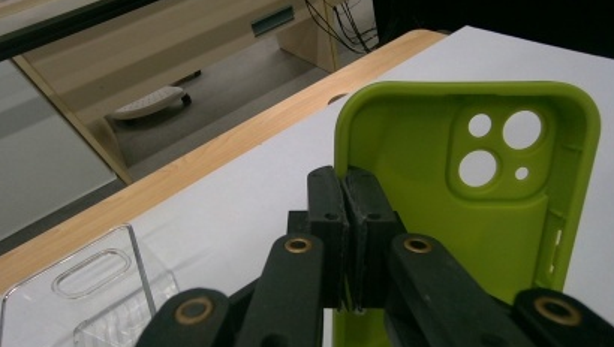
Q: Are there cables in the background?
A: Yes, some dark cables hang near the top of the picture.
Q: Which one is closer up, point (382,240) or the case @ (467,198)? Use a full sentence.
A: The nearer to the camera, of point (382,240) and the case @ (467,198), is point (382,240).
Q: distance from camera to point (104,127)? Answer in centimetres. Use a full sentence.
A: Looking through the camera, point (104,127) is about 163.9 cm away.
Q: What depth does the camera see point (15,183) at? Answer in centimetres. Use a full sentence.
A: Point (15,183) has a depth from the camera of 119.4 cm.
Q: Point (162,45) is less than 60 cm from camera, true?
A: No
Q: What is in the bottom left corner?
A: A clear plastic container with a slot
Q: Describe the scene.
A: A black gripper is at a green phone case standing over a white surface with a wooden edge. A clear plastic object with a slot sits to the left. Behind are wooden furniture, a grey floor and some dark cables.
